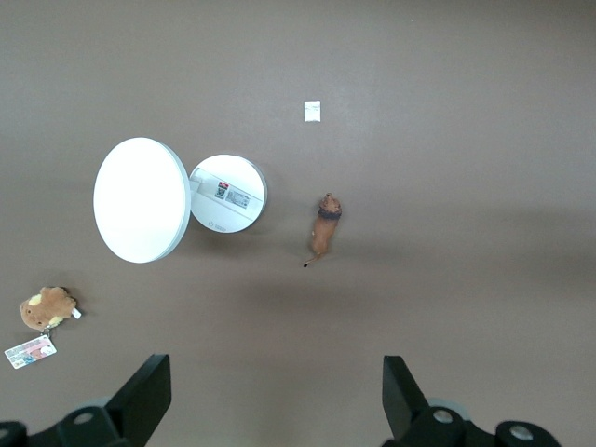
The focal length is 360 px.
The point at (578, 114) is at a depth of 532 mm.
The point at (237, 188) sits 541 mm from the camera.
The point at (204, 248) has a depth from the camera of 590 mm.
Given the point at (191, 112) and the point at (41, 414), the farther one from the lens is the point at (41, 414).
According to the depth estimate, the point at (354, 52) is 528 mm from the camera.
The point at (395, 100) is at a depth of 538 mm.
